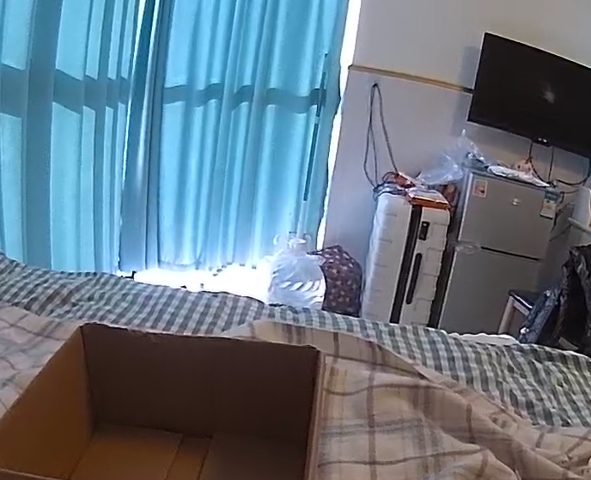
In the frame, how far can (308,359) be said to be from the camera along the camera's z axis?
1.415ft

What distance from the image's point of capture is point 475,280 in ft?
6.835

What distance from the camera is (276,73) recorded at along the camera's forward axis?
2.455 metres

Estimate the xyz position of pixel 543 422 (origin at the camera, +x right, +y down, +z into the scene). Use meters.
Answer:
(0.282, 0.192, 0.525)

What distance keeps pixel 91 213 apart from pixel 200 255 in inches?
28.53

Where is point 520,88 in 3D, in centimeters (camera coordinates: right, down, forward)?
(98.7, -73.8, 219.4)

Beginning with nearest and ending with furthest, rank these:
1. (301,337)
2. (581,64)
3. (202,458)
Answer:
(202,458), (301,337), (581,64)

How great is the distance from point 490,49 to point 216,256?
164.4cm

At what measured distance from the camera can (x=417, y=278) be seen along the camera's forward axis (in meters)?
2.090

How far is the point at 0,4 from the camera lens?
3.887ft

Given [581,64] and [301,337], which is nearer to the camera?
[301,337]

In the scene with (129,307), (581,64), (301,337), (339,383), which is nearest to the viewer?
(339,383)

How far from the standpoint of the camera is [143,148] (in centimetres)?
246.3

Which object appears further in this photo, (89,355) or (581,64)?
(581,64)

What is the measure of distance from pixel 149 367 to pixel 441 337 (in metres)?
0.411

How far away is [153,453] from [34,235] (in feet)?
4.722

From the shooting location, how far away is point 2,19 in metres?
1.207

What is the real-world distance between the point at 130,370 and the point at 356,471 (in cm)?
22.3

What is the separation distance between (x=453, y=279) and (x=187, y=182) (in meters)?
1.333

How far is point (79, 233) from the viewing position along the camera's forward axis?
1974mm

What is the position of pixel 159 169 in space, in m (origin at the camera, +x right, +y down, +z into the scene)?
(-0.657, -0.366, 2.540)

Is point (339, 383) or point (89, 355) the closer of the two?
point (89, 355)

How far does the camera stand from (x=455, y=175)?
82.91 inches
